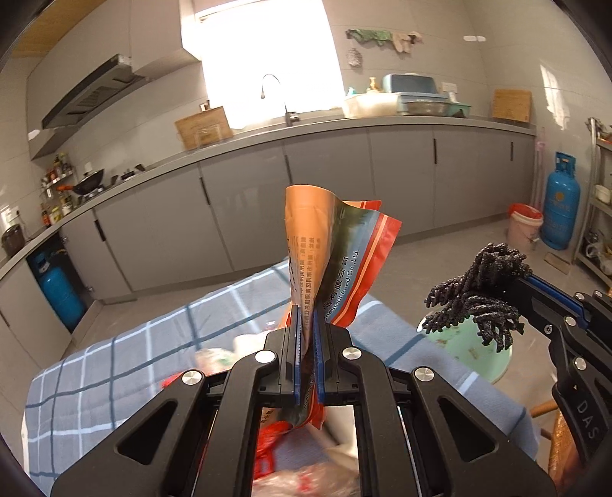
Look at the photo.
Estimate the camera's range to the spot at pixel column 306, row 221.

10.9 cm

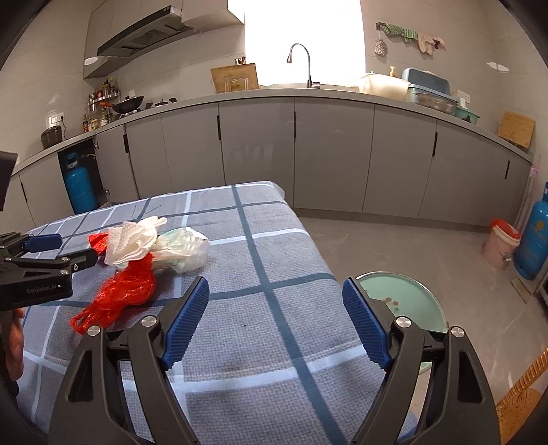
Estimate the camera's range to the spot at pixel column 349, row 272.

92.7 cm

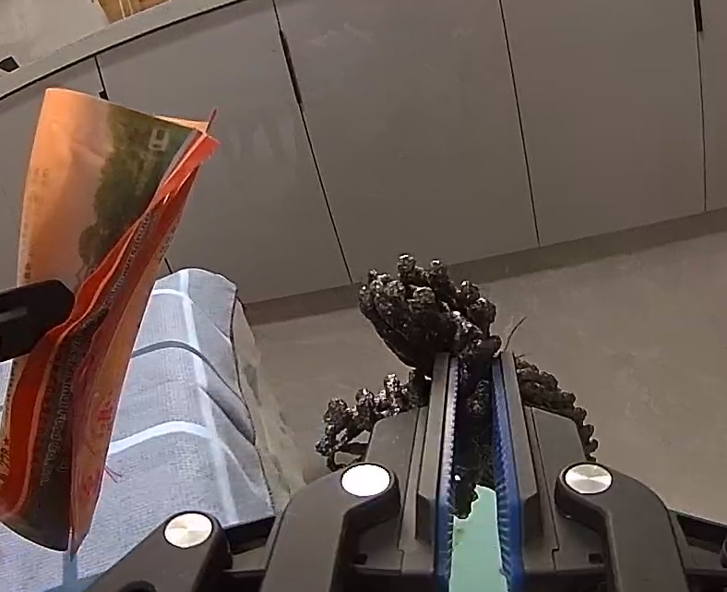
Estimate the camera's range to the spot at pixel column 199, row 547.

7.3 cm

